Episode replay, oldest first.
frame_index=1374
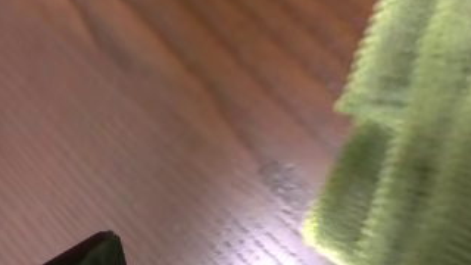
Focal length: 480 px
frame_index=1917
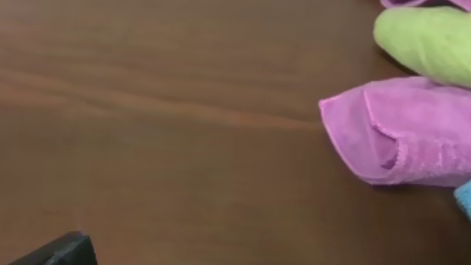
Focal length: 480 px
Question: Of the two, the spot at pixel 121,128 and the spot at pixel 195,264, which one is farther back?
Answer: The spot at pixel 121,128.

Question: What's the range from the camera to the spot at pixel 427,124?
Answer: 0.31 m.

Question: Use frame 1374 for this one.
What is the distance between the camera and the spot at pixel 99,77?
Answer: 0.20 m.

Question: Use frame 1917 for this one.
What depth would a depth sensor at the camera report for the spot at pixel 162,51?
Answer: 0.38 m.

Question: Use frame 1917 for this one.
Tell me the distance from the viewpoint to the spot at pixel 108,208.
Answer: 0.28 m.

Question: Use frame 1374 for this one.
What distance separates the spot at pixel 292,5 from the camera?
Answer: 0.16 m.

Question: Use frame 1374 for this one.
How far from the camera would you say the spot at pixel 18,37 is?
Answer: 0.22 m.

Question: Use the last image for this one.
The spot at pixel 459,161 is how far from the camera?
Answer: 0.25 m.

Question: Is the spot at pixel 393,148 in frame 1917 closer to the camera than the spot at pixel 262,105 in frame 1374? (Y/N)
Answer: N.

